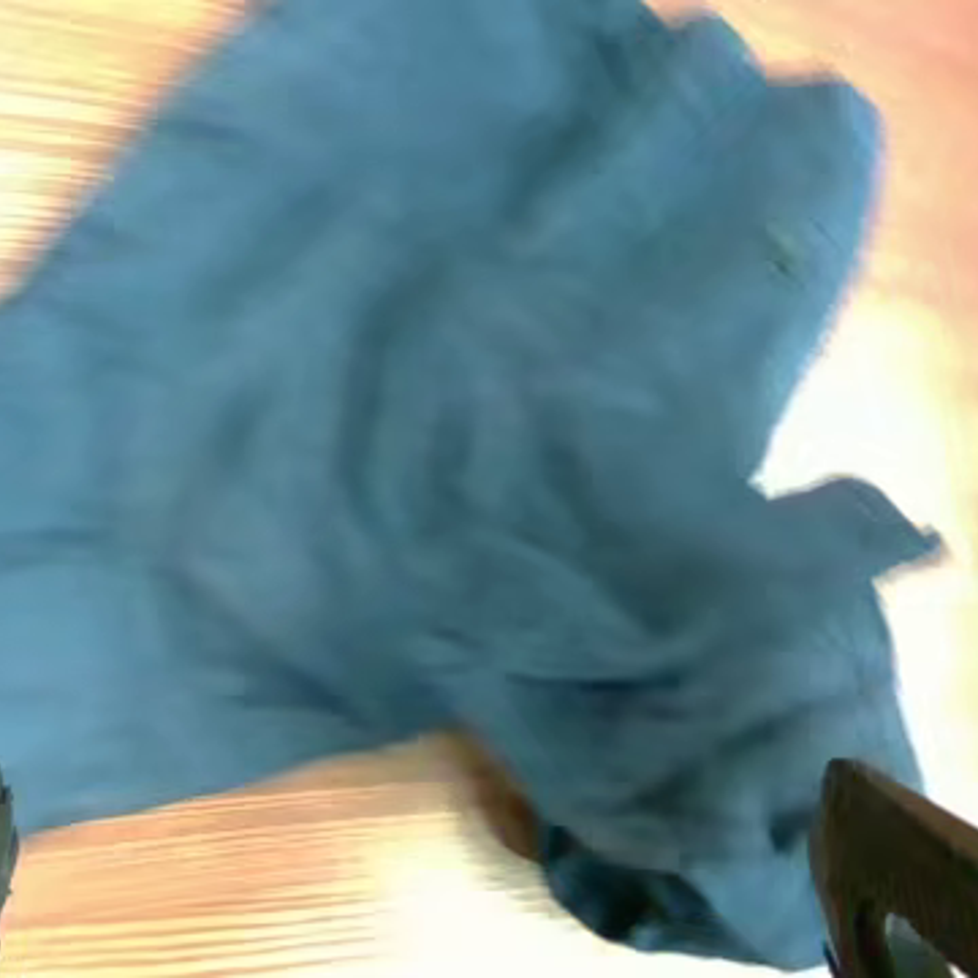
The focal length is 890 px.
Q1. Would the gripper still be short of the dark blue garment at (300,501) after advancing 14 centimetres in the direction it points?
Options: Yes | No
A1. Yes

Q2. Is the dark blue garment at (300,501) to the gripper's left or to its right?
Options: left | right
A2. left

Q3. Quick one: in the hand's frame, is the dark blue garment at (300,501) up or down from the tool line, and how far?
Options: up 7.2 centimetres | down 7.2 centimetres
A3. down 7.2 centimetres

